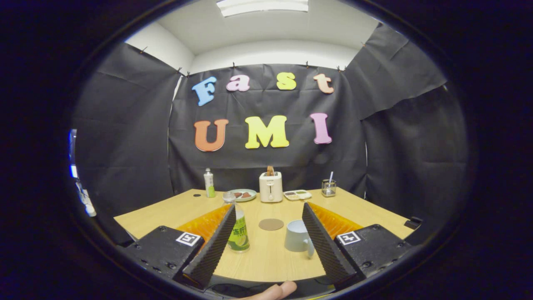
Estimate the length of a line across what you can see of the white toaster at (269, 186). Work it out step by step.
Real size ≈ 12.1 cm
Opposite edges: (259, 187), (282, 186)
Size in the image = √((282 − 259)² + (187 − 186)²) = 23 px
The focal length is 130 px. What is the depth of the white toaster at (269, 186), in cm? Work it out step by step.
Distance from the camera = focal length × real size ÷ size in the image = 130 × 12.1 ÷ 23 = 68.4 cm
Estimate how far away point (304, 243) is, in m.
0.250
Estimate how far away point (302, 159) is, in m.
0.996
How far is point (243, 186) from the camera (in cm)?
96.5
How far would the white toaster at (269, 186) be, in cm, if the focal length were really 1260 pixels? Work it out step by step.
Distance from the camera = focal length × real size ÷ size in the image = 1260 × 12.1 ÷ 23 = 662.9 cm
